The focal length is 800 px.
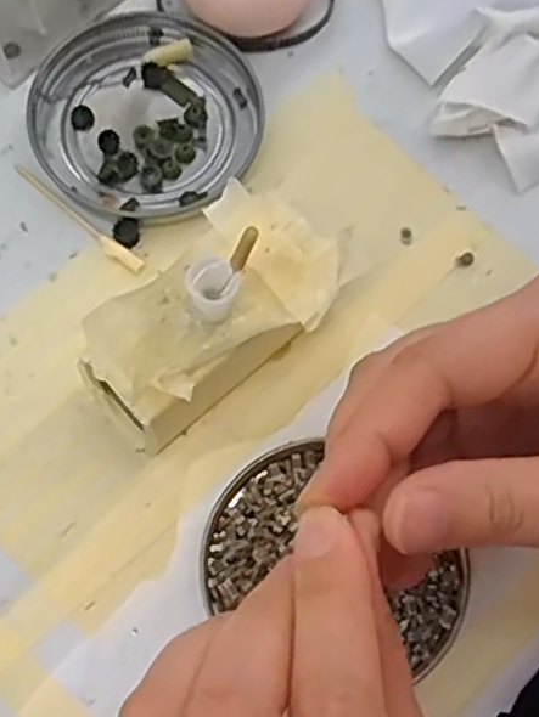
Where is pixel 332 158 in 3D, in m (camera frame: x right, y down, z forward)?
(0.022, -0.069, 0.301)

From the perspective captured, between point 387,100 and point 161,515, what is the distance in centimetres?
17.3

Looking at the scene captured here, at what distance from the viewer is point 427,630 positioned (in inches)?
9.02

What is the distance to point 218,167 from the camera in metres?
0.292

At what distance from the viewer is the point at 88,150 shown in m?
0.292

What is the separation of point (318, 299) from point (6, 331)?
106mm

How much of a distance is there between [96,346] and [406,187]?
0.134m

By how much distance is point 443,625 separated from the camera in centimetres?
22.9

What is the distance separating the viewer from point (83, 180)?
0.288 meters

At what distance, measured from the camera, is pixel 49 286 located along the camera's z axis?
0.274 m

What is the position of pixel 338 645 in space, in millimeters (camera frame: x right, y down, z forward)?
(13, 55, 144)

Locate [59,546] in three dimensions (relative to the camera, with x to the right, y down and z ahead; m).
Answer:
(-0.066, 0.060, 0.241)

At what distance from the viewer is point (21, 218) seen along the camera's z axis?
0.926 feet

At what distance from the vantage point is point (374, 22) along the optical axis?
12.50 inches

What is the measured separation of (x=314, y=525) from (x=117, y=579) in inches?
3.79

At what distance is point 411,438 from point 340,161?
0.151m

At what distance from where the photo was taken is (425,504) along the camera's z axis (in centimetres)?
16.7
